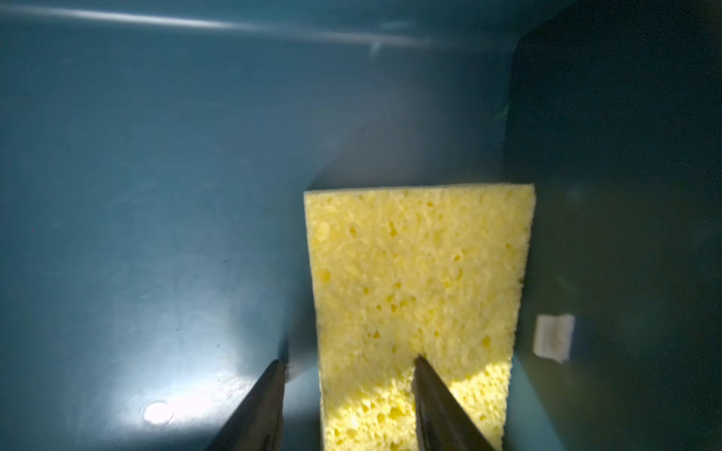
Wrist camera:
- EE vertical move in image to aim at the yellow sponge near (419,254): Up.
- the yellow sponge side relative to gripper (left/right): Right.
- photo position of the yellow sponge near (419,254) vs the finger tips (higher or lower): Higher.
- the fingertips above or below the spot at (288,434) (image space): Above.
